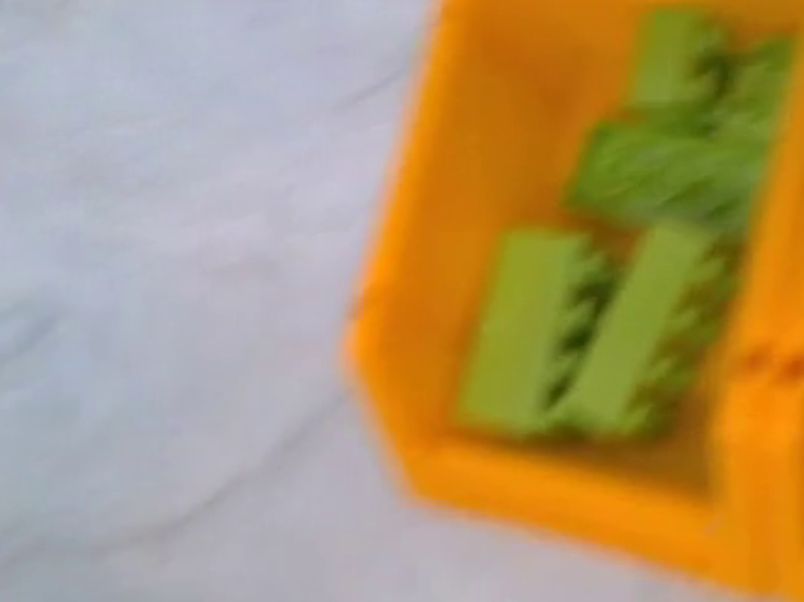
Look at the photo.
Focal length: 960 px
Prompt: Estimate the lime green brick at x=554, y=281's real width, not how big it looks in the image. Measure in inches.
Response: 1.3

Prompt: What's the physical length of the lime green brick at x=554, y=281 (inches)?
Response: 2.6

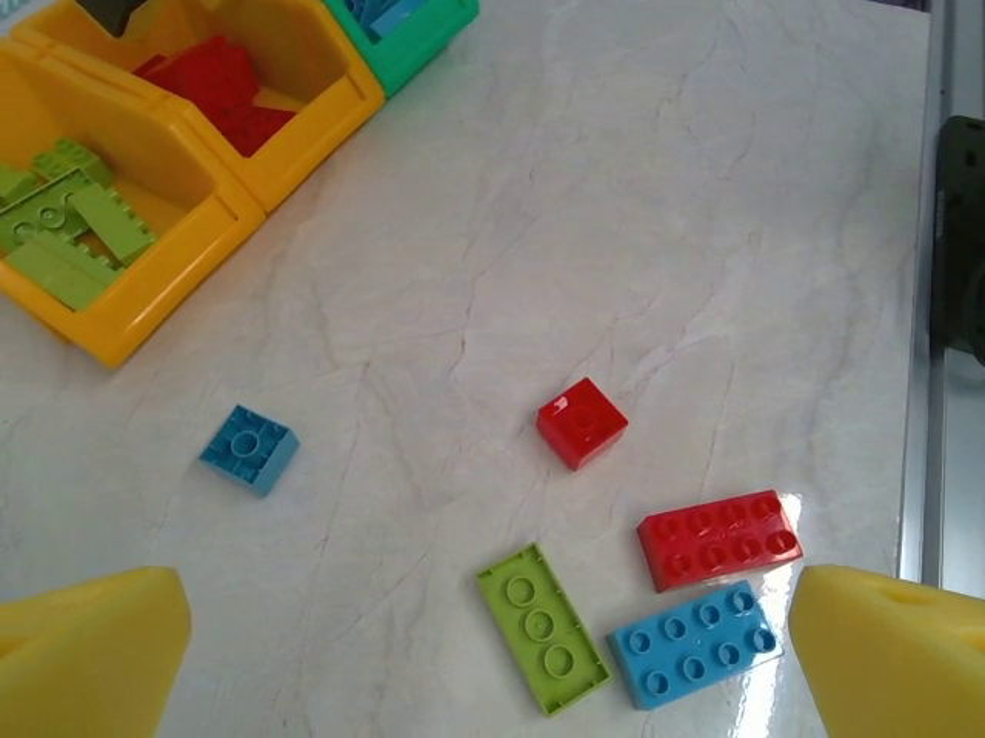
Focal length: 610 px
Prompt: Estimate the small blue lego at x=251, y=449's real width, not how big it looks in the image. Measure in inches.
Response: 1.4

Prompt: What's the physical length of the half-hidden red brick at x=736, y=534 (inches)?
Response: 2.6

